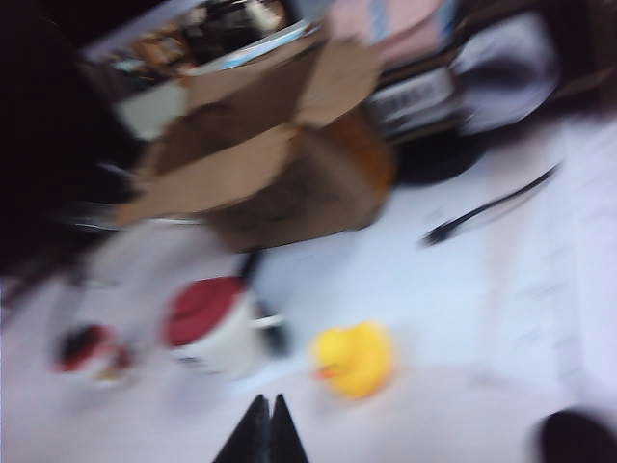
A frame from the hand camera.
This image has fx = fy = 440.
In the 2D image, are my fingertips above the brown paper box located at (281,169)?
No.
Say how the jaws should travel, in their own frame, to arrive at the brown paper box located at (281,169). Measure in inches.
In the tool frame, the offset from the fingertips to the brown paper box located at (281,169) is 0.8 inches to the left, 1.9 inches down and 9.3 inches forward.
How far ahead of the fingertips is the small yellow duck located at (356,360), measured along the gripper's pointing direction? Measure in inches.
That'd be 4.8 inches.
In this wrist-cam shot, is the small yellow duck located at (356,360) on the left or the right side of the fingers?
It's right for the small yellow duck located at (356,360).
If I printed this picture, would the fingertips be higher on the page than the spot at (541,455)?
Yes.
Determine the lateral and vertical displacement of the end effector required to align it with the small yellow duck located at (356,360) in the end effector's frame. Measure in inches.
To center the small yellow duck located at (356,360) on the tool axis, the gripper moves 1.2 inches to the right and 4.8 inches down.
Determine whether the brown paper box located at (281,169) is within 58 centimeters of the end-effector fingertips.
Yes.
